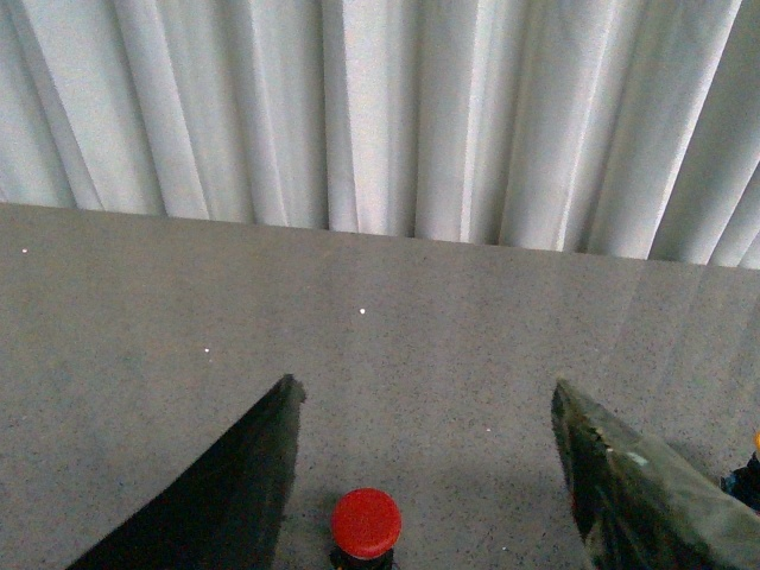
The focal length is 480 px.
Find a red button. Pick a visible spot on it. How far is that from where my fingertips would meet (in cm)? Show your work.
Where the fingertips would meet: pixel (421, 391), depth: about 10.2 cm
Red button: pixel (365, 524), depth: about 25.4 cm
Forward = object depth - fingertip depth = 25.4 - 10.2 = 15.2 cm
Right of the fingertips: about -1.7 cm
Down from the fingertips: about 10.4 cm
Total distance = sqrt(forward^2 + right^2 + down^2) = sqrt(15.2^2 + (-1.7)^2 + 10.4^2) = 18.5 cm
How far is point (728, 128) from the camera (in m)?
0.56
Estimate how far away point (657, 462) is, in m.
0.07
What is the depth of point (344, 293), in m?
0.59
